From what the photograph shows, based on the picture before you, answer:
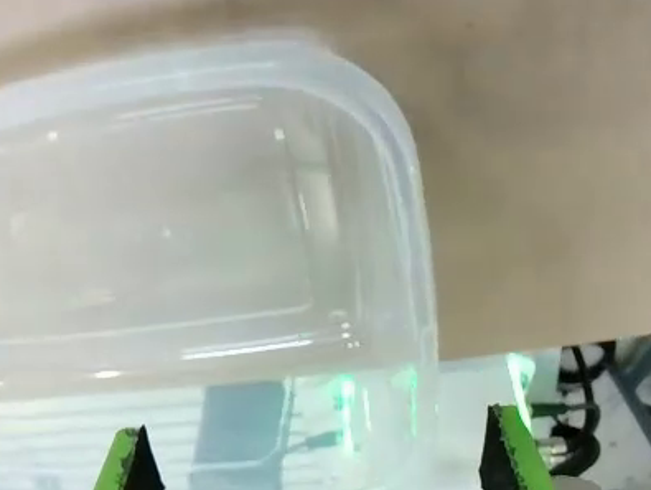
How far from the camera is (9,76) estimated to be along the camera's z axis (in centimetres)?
22.2

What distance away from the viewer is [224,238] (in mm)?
270

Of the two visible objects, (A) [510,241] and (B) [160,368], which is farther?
(B) [160,368]

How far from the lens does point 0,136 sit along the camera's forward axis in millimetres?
237

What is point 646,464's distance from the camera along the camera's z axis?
1.60 meters

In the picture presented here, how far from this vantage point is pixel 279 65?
214mm

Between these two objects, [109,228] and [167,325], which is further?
[167,325]

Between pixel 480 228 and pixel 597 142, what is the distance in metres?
0.07

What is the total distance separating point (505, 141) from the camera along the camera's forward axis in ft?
0.79

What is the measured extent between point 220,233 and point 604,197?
0.18 meters

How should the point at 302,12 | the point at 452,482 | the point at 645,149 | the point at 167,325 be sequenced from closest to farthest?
the point at 302,12, the point at 645,149, the point at 167,325, the point at 452,482

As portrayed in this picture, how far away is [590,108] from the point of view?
0.23 metres

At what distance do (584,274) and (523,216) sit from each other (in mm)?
51

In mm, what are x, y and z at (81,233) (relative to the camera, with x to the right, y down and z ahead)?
(-116, -7, 268)

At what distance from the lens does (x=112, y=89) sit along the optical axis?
0.22m

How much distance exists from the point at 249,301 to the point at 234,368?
4.7 centimetres

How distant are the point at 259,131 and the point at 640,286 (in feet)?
0.69

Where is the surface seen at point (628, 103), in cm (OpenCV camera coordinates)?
(13.0, -6.2, 22.9)

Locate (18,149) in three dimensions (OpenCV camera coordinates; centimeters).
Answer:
(-13.7, -4.5, 24.1)

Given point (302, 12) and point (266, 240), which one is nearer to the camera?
point (302, 12)

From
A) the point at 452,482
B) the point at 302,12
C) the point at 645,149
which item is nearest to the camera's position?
the point at 302,12

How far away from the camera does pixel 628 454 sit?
62.10 inches

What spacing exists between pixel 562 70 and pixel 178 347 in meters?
0.23
